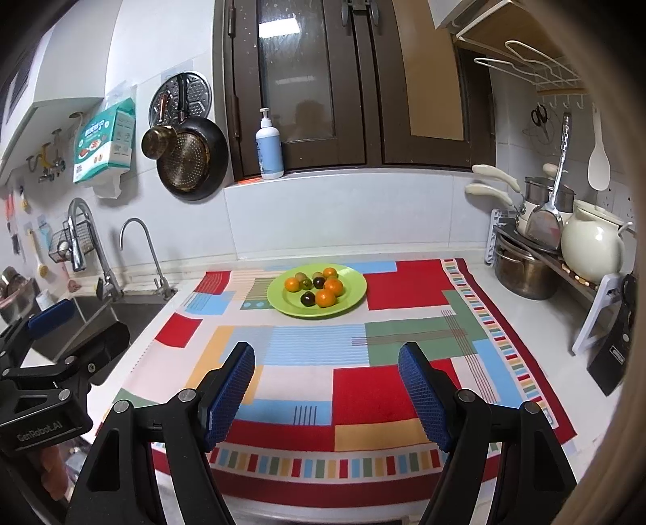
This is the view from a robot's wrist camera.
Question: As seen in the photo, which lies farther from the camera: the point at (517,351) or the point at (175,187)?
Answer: the point at (175,187)

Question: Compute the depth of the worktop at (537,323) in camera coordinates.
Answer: around 0.372 metres

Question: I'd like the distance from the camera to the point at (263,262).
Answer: around 0.649 metres

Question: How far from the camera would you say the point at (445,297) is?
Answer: around 0.497 metres

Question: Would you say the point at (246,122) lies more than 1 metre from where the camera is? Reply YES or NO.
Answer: NO

